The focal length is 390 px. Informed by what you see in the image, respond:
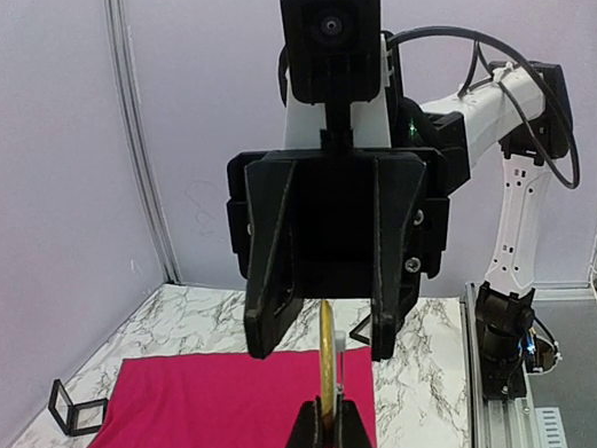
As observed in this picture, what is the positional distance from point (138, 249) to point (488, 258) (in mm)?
793

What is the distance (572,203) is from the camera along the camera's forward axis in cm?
60.6

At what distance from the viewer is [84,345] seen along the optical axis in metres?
0.700

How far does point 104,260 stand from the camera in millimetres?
778

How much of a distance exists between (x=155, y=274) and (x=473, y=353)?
758 millimetres

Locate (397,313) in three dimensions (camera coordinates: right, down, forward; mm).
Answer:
(26, 24, 98)

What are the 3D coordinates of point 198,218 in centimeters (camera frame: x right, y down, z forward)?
(-23.9, -1.3, 90.6)

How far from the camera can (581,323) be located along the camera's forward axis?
1.852 ft

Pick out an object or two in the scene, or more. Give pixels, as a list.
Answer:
- brooch [328,359]

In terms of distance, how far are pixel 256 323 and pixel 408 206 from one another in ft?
0.210

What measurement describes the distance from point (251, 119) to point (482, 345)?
23.68 inches

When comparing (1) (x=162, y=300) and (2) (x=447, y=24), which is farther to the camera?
(1) (x=162, y=300)

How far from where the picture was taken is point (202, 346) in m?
0.700

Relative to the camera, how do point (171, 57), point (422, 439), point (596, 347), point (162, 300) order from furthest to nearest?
point (162, 300), point (171, 57), point (596, 347), point (422, 439)

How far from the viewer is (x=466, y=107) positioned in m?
0.294

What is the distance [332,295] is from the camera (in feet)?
0.572

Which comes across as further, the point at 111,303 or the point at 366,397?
the point at 111,303

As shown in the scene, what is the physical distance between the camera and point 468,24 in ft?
1.811
